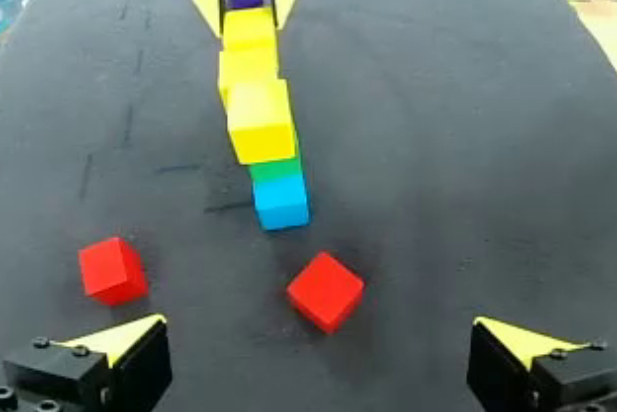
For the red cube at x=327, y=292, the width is 34 millimeters.
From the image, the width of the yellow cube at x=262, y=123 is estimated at 31 millimeters.
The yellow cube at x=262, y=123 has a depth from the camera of 196 millimeters.
